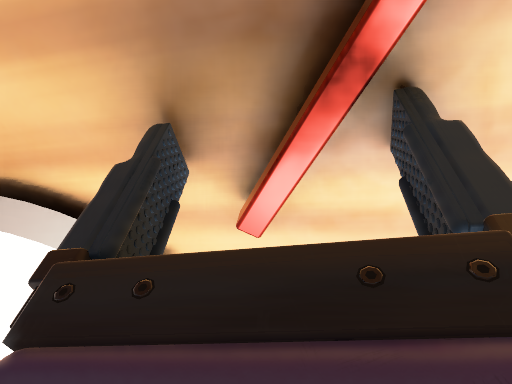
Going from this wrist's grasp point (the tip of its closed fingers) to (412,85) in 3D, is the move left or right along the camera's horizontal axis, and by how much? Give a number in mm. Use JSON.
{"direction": "right", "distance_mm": 51}

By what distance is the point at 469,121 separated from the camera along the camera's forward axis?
0.457 ft

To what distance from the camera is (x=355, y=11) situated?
122 mm

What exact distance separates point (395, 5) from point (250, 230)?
0.108 meters

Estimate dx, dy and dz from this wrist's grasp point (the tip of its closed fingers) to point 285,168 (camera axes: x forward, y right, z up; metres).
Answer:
(-0.009, 0.002, -0.015)

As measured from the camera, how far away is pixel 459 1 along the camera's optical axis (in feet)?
0.379

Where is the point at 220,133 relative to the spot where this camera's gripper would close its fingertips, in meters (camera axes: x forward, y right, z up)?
(0.010, -0.027, 0.002)

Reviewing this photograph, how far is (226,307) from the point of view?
0.061 m

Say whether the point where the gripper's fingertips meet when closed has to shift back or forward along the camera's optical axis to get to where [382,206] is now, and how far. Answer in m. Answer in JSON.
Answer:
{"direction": "forward", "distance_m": 0.020}

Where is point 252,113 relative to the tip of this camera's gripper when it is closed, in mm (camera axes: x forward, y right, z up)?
(1, -12, 10)

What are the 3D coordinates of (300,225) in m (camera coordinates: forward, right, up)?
(0.188, 0.024, -0.018)

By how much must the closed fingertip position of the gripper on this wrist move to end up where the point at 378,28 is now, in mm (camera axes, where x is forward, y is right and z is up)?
(-46, 27, 25)

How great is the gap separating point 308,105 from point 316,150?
18mm

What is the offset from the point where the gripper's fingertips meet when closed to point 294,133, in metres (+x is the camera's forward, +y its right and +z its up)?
(-0.019, 0.004, -0.002)

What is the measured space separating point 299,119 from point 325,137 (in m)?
0.012

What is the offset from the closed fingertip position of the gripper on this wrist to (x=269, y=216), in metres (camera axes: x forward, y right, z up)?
(0.008, -0.004, -0.036)

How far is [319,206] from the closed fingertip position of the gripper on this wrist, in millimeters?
48

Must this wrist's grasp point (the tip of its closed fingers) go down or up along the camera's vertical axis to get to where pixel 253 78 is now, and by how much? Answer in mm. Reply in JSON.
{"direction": "up", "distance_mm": 22}

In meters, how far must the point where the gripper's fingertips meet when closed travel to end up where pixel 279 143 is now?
0.008

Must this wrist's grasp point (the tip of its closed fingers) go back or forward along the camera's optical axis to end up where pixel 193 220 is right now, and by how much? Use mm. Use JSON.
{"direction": "forward", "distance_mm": 48}
